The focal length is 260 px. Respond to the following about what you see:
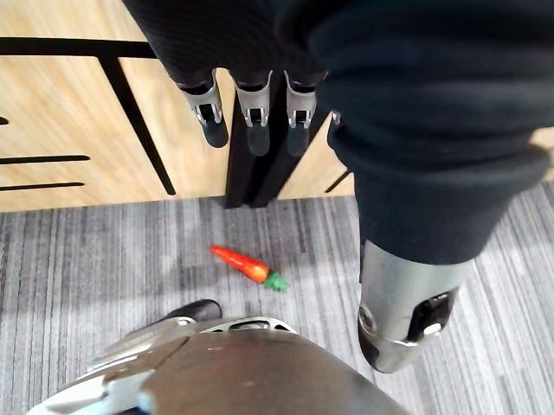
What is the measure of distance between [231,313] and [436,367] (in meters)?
0.543

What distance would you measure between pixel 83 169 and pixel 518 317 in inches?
43.83

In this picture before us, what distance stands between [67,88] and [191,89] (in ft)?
0.787

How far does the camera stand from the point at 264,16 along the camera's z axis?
6.3cm

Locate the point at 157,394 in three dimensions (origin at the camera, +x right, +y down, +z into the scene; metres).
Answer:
(-0.064, 0.090, 0.132)

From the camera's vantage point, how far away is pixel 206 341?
7.21 inches

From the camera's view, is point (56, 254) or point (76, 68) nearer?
point (76, 68)

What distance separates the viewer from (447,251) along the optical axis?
0.257 feet

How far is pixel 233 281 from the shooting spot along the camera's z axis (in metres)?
0.629

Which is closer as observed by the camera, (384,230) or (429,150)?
(429,150)

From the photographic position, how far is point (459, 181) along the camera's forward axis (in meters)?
0.061

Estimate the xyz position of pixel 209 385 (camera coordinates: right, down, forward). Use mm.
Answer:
(-36, 83, 128)

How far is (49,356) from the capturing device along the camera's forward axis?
0.512 metres

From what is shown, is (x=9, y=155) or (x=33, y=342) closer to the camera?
(x=9, y=155)

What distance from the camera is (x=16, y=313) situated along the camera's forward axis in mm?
519

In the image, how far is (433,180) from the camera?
6.3 cm

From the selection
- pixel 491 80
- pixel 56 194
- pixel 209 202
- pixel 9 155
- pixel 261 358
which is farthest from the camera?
pixel 209 202

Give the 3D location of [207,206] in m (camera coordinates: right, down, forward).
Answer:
(-0.198, -0.024, 0.673)

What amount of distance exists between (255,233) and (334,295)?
0.259 m

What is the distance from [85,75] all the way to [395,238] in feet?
1.034

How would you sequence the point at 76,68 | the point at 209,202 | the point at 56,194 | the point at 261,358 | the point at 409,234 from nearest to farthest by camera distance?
the point at 409,234, the point at 261,358, the point at 76,68, the point at 56,194, the point at 209,202

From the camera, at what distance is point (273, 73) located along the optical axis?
10.48 inches

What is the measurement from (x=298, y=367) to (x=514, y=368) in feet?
2.983
